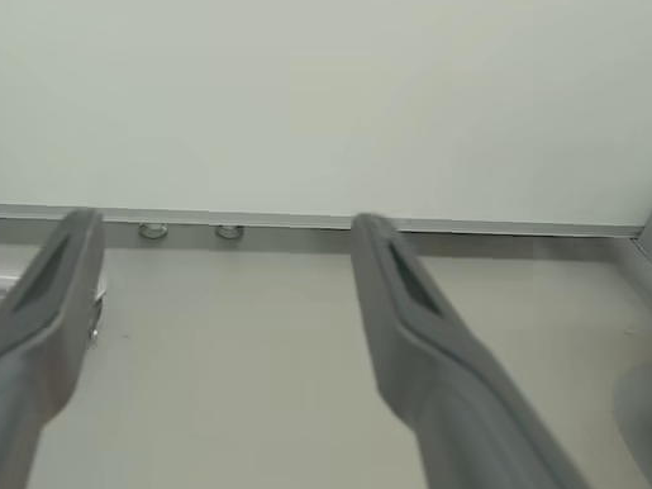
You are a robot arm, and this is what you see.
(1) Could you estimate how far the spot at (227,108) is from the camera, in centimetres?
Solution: 64.5
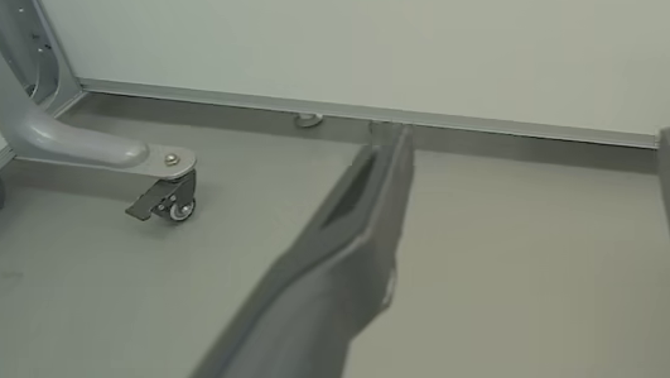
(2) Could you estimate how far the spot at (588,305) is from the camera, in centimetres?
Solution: 60.5
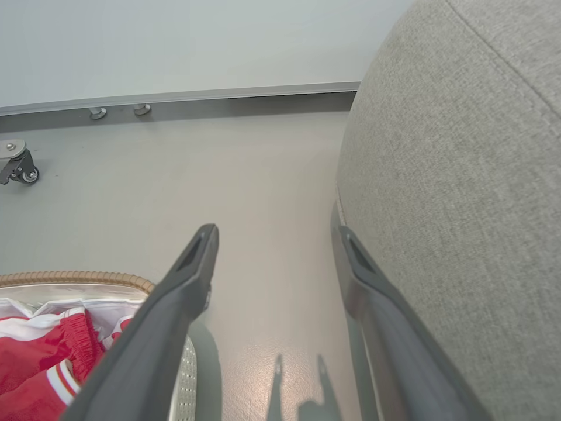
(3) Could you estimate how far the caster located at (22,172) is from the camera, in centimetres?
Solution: 49.8
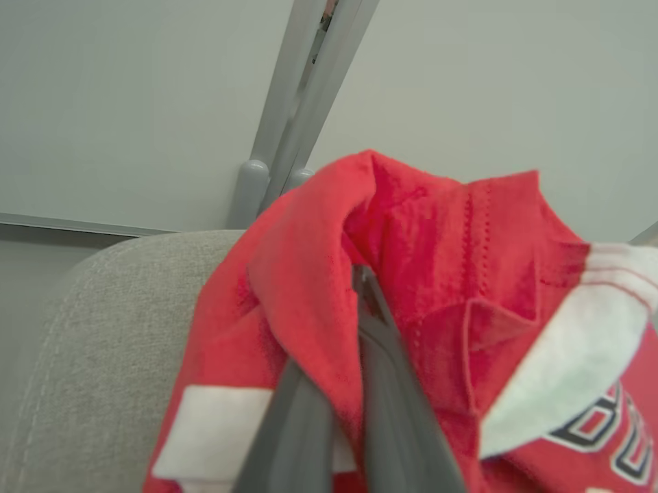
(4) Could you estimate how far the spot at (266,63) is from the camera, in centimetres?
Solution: 36.8
